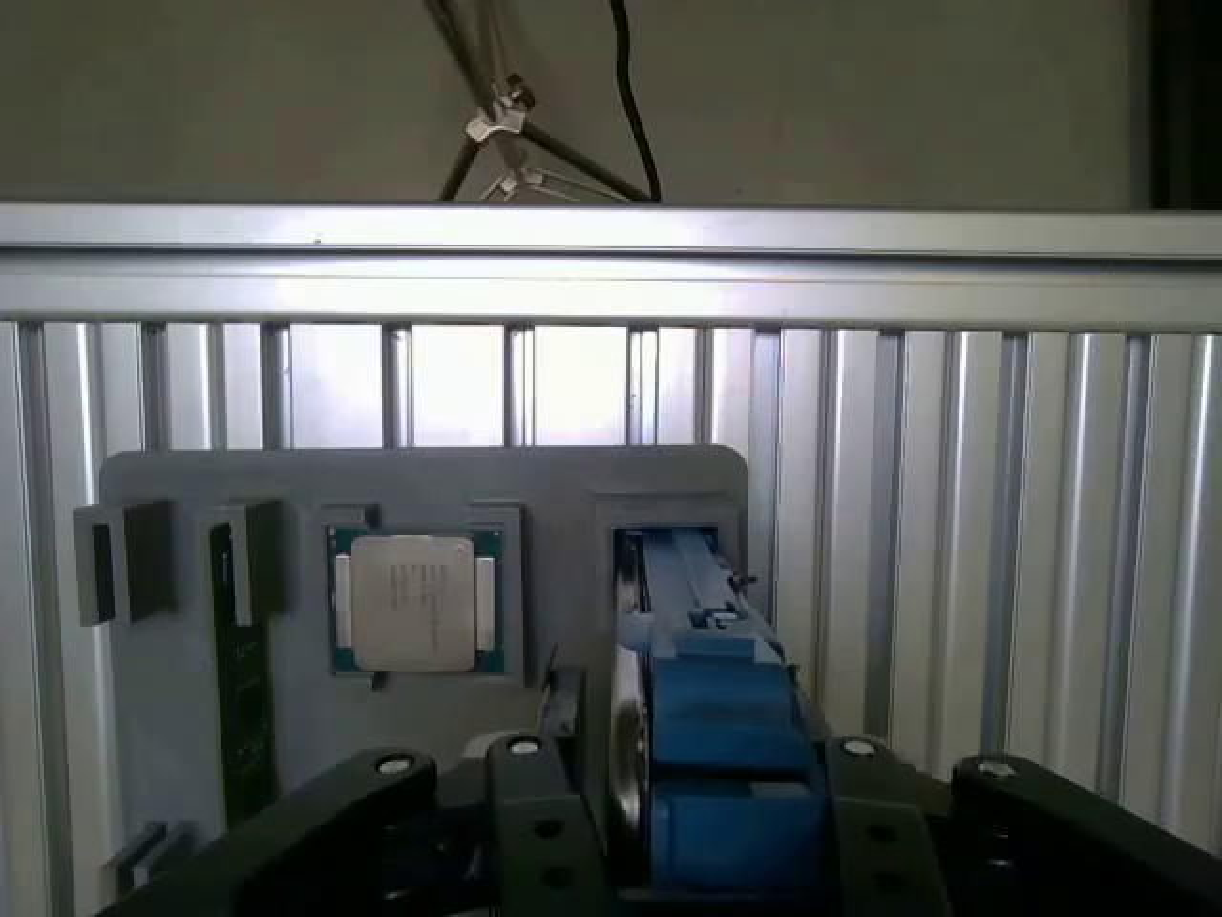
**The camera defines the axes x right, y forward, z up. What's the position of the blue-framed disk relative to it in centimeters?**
(1.4, 10.0, -3.4)

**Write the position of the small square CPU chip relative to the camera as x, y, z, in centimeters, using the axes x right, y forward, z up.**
(-6.1, 22.5, -4.2)

